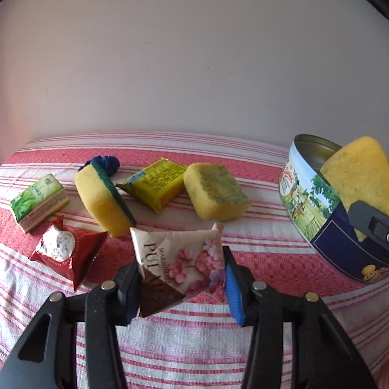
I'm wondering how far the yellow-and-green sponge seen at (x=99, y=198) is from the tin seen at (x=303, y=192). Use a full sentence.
The distance from the tin seen at (x=303, y=192) to the yellow-and-green sponge seen at (x=99, y=198) is 19.4 centimetres.
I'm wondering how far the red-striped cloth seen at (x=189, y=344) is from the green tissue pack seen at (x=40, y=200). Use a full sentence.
The distance from the green tissue pack seen at (x=40, y=200) to the red-striped cloth seen at (x=189, y=344) is 19.1 centimetres.
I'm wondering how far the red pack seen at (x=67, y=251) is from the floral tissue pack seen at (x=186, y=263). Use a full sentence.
The distance from the floral tissue pack seen at (x=186, y=263) to the red pack seen at (x=67, y=251) is 9.2 centimetres.
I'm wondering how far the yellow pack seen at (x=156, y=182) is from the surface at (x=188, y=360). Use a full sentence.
The distance from the surface at (x=188, y=360) to the yellow pack seen at (x=156, y=182) is 16.3 centimetres.
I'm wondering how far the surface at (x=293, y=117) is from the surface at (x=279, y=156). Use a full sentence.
The distance from the surface at (x=279, y=156) to the surface at (x=293, y=117) is 10.2 centimetres.
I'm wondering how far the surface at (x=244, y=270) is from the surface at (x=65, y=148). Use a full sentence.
The distance from the surface at (x=65, y=148) to the surface at (x=244, y=270) is 35.6 centimetres.
